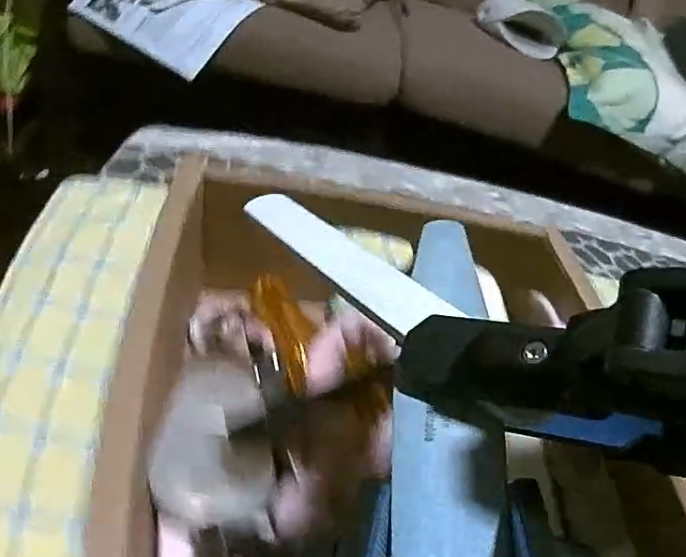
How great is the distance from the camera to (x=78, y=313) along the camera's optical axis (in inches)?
12.76

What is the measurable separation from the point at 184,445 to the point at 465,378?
0.112m

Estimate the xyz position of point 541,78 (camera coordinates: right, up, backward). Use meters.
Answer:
(0.364, 0.395, -1.021)

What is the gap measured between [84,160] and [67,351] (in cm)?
91.4

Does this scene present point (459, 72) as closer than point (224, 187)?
No

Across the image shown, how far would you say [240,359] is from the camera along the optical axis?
320mm

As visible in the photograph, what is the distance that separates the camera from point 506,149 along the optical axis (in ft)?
3.402

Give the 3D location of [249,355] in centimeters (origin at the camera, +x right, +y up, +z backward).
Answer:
(-5.4, -4.3, -32.5)

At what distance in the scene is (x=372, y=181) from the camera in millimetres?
531

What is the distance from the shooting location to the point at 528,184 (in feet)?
3.539

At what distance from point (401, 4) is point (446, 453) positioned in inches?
51.89

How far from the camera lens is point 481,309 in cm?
15.6

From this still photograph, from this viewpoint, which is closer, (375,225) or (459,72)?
(375,225)

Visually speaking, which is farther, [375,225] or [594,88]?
[594,88]

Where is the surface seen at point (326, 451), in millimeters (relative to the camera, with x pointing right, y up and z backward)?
(-8, -69, -227)

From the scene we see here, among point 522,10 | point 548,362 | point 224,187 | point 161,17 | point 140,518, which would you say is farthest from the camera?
point 522,10

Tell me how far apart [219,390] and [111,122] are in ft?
3.160

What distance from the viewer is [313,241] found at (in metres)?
0.178

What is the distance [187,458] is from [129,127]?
0.965m

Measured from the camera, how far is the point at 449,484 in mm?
112

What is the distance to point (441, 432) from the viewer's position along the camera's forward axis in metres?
0.121

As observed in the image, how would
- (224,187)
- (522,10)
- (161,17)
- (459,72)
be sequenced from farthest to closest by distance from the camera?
(522,10)
(459,72)
(161,17)
(224,187)

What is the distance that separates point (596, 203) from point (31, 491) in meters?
1.125
